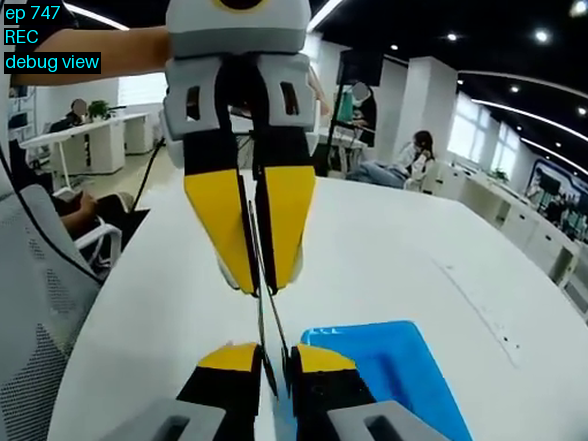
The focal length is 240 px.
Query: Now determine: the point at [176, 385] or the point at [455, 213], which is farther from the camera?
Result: point at [455, 213]
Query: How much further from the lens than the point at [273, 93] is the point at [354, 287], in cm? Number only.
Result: 22.6
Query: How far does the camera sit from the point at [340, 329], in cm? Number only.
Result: 19.8
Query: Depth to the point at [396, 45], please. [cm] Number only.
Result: 324.0
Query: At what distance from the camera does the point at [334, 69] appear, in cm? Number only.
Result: 379.2
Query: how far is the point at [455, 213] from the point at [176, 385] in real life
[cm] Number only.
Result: 98.5
